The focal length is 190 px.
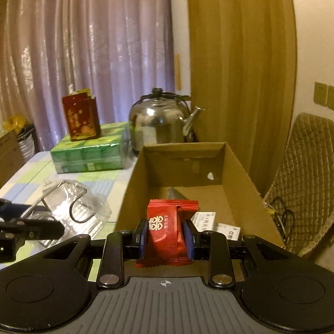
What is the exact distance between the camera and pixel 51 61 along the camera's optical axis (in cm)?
125.6

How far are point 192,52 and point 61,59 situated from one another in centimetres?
124.4

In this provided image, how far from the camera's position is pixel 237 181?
15.26 inches

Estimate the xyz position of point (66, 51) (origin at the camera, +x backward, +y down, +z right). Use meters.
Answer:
(-1.228, -0.976, -0.820)

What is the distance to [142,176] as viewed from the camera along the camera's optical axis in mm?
457

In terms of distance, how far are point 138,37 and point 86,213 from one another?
5.104ft

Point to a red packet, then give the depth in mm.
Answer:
(166, 231), 128 mm

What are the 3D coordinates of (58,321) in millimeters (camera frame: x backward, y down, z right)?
(-31, 38, -27)

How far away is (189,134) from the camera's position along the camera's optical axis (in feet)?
2.174

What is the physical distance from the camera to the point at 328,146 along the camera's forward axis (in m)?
0.487

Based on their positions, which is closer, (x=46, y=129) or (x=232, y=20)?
(x=232, y=20)

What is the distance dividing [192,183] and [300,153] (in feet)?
1.643

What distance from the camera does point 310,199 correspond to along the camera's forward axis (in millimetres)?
562

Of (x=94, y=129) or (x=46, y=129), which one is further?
(x=46, y=129)

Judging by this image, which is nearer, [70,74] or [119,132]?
[119,132]

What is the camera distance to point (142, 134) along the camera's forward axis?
0.658 m

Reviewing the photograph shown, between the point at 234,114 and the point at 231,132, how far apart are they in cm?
8.0

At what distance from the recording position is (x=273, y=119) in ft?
2.556
